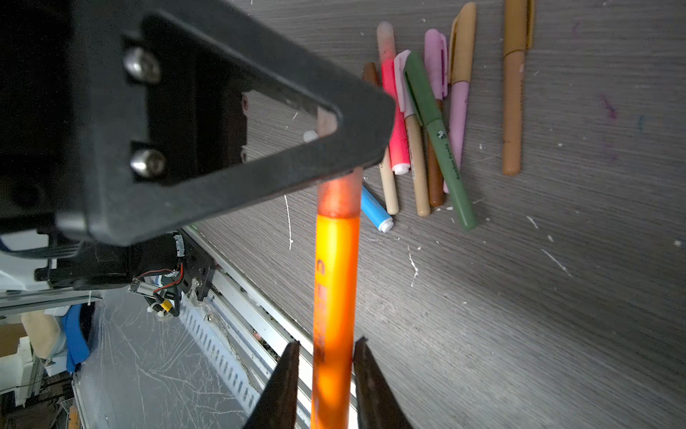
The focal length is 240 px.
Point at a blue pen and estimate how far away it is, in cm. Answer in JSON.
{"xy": [372, 209], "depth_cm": 21.4}
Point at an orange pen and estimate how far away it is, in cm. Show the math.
Pixel: (339, 192)
Opposite edges: (314, 297), (355, 299)
Size in the image = sqrt((355 - 314)^2 + (299 - 297)^2) = 41 px
Real size: about 1.4 cm
Depth = focal length * real size / size in the image = 240 * 1.4 / 41 = 8.2 cm
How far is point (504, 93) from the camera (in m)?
0.171
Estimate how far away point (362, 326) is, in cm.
22.4
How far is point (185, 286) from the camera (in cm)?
37.0
